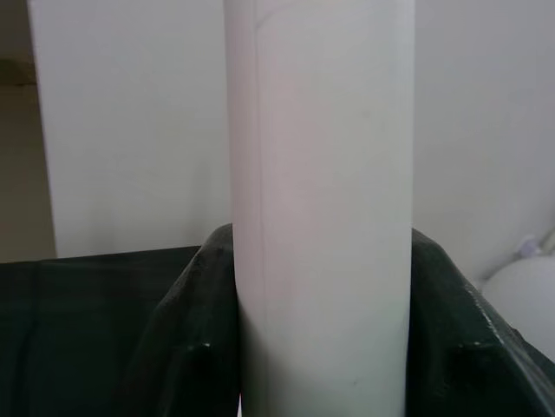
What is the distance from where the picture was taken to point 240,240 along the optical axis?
6.5cm

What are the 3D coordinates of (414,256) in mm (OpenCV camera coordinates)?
(26, 10, 70)

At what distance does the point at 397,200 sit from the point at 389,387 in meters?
0.03

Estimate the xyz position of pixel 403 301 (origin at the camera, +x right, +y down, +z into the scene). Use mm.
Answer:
(21, 17, 62)

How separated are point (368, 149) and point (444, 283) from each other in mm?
27

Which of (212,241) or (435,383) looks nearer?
(435,383)

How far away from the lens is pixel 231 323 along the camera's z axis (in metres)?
0.06

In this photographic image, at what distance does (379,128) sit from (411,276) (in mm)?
29

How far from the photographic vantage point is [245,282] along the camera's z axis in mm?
64

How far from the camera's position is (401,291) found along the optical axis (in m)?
0.06

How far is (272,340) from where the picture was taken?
0.202 feet

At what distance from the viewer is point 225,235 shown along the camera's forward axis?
7.6 cm

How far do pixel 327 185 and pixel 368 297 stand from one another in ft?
0.07

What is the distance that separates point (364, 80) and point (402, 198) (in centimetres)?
2.1

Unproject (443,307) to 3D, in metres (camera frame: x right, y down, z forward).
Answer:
(0.026, 0.016, 0.057)

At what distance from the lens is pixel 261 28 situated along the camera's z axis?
57 millimetres

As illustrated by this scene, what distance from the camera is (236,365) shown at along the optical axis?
63 mm

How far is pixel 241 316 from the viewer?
0.215 feet
